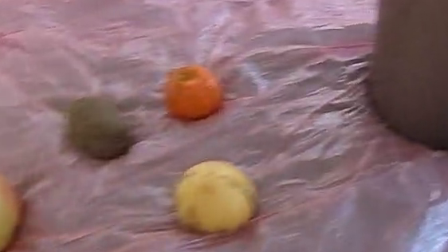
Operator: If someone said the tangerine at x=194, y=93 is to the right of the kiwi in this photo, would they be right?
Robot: yes
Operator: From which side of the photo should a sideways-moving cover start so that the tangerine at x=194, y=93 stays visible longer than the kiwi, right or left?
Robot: left
